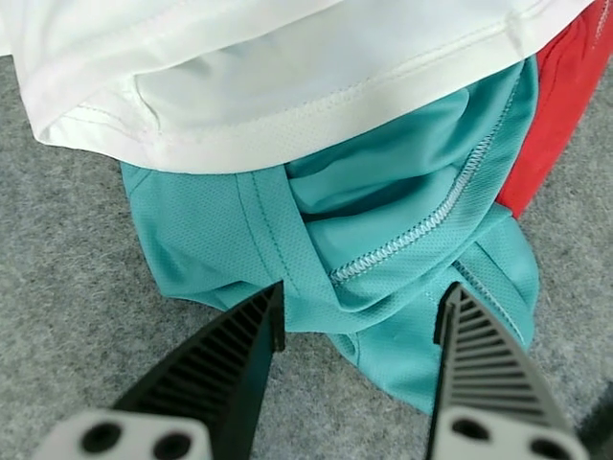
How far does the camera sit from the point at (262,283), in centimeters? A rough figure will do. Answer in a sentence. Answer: Relative to the camera, the point at (262,283) sits at a depth of 14 centimeters.
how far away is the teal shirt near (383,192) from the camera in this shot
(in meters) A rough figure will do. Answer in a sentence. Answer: The teal shirt near (383,192) is at a depth of 0.16 meters.
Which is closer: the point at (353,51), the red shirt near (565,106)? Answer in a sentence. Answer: Of the point at (353,51) and the red shirt near (565,106), the lower depth value goes to the point at (353,51).
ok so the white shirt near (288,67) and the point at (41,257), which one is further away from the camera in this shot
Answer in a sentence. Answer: Comparing how far the white shirt near (288,67) and the point at (41,257) are from the camera, the farther is the point at (41,257).
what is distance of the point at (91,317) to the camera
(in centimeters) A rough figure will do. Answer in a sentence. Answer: The distance between the lens and the point at (91,317) is 17 centimeters.
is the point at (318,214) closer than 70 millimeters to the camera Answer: No.
